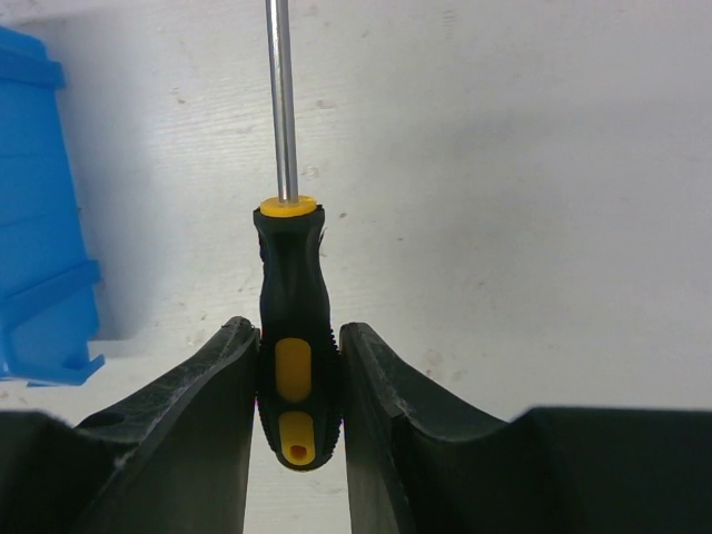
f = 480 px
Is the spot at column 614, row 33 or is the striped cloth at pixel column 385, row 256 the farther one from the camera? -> not in this picture
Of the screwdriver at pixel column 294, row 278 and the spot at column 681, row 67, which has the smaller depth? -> the screwdriver at pixel column 294, row 278
